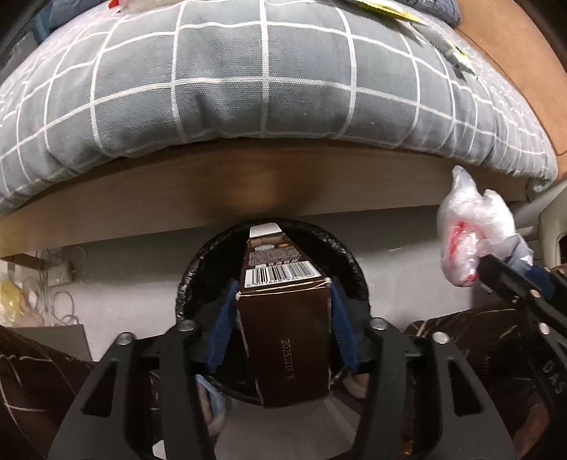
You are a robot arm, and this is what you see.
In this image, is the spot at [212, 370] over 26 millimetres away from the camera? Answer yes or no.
yes

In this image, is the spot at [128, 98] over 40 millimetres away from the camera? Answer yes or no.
yes

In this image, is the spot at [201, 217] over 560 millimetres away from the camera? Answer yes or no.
no

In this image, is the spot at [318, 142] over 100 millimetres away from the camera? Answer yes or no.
yes

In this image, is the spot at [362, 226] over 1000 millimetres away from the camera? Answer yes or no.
no

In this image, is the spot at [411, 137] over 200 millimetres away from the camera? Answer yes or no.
no

